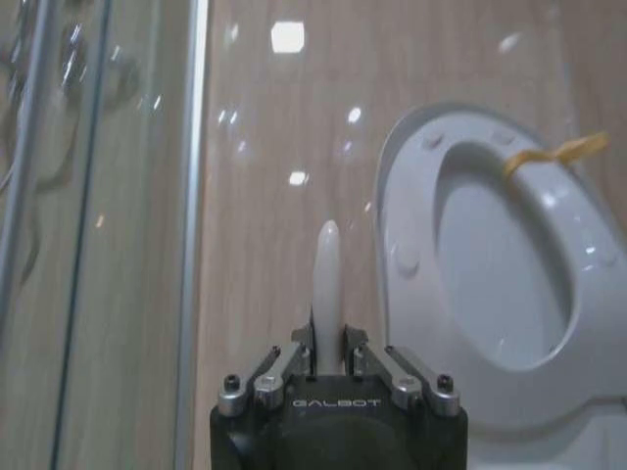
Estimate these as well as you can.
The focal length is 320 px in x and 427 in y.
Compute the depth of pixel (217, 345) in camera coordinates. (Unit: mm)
744 millimetres
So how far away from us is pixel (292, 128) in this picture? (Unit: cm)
88.2 centimetres
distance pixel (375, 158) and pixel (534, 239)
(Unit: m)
0.413 metres
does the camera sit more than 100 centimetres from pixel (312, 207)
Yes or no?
No
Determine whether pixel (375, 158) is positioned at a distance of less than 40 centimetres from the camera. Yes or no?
No
